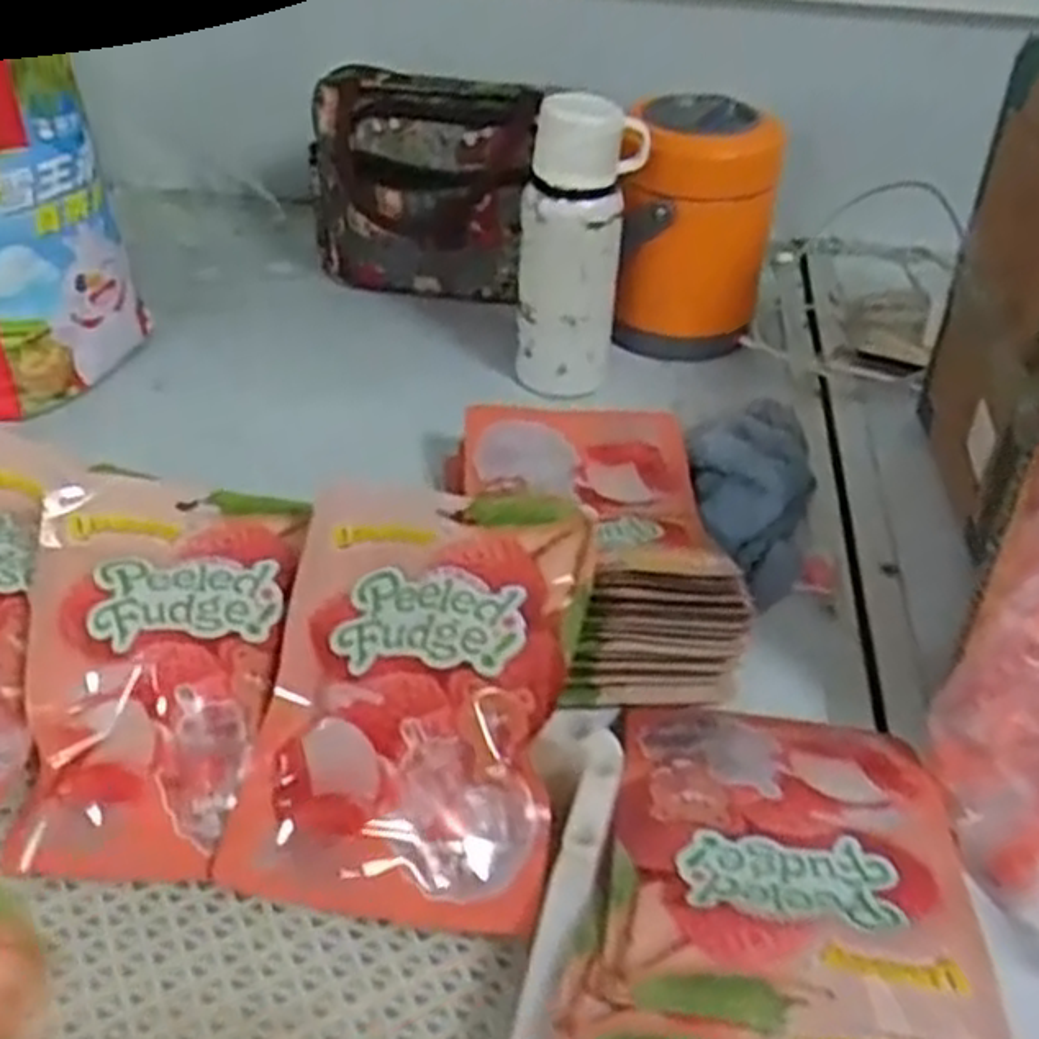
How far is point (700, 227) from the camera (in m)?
0.852
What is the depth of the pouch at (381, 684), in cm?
53.4
